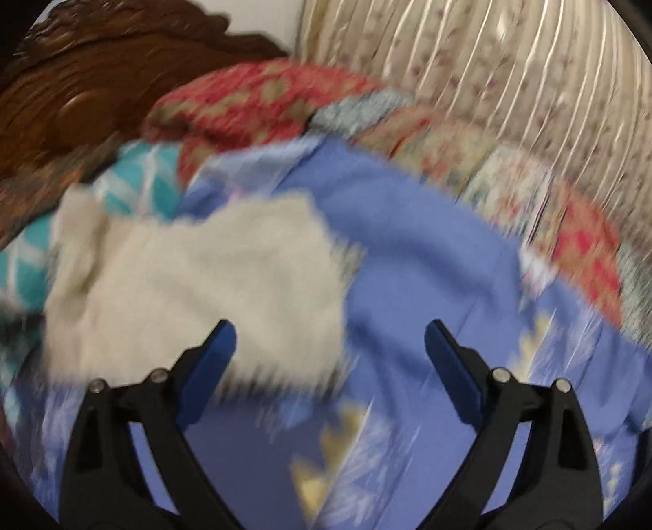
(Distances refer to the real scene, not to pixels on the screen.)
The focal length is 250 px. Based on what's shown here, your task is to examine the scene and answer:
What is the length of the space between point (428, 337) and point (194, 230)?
0.977ft

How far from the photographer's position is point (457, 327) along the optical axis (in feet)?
0.83

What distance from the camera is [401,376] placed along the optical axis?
244mm

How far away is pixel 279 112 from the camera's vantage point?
0.39m

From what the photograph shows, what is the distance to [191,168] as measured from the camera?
0.38 meters

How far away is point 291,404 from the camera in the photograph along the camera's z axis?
0.714 ft

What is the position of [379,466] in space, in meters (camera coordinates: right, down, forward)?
(0.048, 0.196, 0.172)

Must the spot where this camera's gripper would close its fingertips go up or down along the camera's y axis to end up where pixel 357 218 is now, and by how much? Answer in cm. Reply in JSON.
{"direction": "up", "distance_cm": 9.0}

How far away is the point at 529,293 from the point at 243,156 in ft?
1.49

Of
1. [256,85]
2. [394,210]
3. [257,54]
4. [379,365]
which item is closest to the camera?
[379,365]

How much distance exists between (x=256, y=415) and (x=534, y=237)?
418 millimetres

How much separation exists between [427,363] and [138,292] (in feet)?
1.09

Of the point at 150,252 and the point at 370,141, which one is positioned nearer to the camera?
the point at 150,252

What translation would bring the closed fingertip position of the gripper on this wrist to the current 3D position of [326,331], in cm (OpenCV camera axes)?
(-0.3, 3.0, 9.6)

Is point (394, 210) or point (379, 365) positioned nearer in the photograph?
point (379, 365)

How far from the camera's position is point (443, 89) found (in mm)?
749

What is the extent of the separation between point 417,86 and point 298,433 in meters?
1.13

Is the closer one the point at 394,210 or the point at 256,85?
the point at 394,210

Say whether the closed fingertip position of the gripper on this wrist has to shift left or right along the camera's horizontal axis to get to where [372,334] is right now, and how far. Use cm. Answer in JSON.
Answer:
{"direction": "right", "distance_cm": 4.7}

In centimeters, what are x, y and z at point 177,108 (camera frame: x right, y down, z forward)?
(-29.9, -29.9, 35.9)

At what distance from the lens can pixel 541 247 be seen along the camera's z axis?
0.862ft

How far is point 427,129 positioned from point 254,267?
34.3cm

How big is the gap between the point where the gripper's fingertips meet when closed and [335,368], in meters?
0.11

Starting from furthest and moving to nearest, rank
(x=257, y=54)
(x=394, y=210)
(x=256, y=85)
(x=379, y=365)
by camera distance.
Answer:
(x=257, y=54), (x=256, y=85), (x=394, y=210), (x=379, y=365)

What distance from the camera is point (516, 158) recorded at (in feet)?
1.05

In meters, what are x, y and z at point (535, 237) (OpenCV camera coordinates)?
(0.301, -0.032, 0.269)

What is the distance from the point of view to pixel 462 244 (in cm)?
28.5
